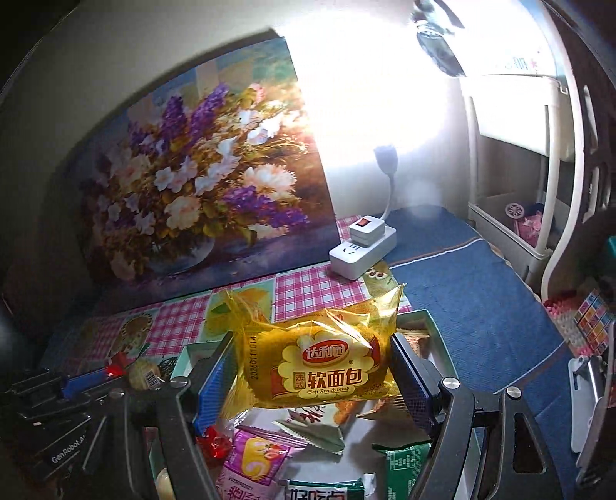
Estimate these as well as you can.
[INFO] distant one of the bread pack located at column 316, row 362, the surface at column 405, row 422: surface at column 405, row 422
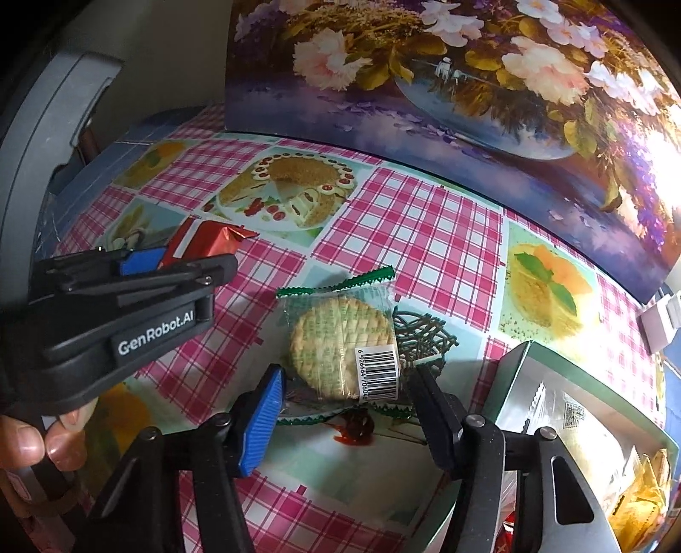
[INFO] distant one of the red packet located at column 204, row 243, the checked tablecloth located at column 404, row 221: checked tablecloth
